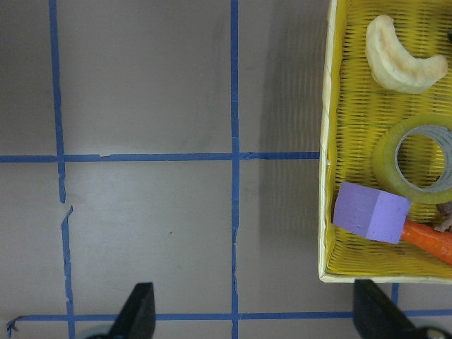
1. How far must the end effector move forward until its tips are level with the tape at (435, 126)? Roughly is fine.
I'd say 10 inches.
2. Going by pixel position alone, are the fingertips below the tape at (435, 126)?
Yes.
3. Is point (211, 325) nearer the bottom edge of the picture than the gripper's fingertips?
Yes.
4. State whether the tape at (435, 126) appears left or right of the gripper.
Right, judging by the image.
